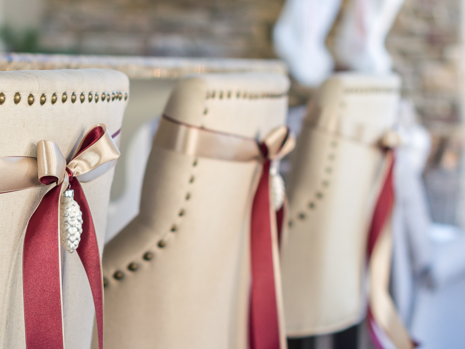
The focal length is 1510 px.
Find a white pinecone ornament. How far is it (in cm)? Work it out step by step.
Position in the image: (70, 222)
Opposite edges: (68, 189), (71, 253)
Span in the image = √((71 − 68)² + (253 − 189)²) = 64 px
Actual span ≈ 7.4 cm
Distance = focal length × actual span ÷ span in the image = 1510 × 7.4 ÷ 64 = 174.6 cm
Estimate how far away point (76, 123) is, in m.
1.752
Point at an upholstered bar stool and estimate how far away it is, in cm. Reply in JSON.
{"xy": [333, 307], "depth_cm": 255.1}
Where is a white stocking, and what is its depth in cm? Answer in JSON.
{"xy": [311, 14], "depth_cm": 495.0}
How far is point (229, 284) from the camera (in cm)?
212.3
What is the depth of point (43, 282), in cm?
171.2
